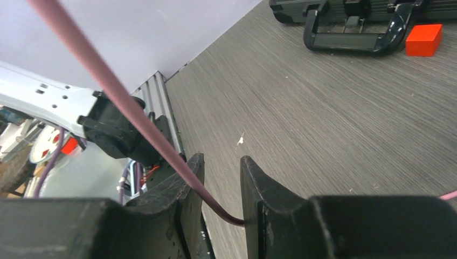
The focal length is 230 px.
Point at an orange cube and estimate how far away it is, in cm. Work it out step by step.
Position in the image: (424, 38)
Edge pixels: (423, 25), (423, 56)
Size in the image = 56 − 25 = 31 px
Physical size ≈ 3.4 cm
Distance = focal length × physical size / size in the image = 230 × 3.4 / 31 = 25.2 cm
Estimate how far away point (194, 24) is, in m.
0.618
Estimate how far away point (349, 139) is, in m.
0.269
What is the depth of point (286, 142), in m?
0.314
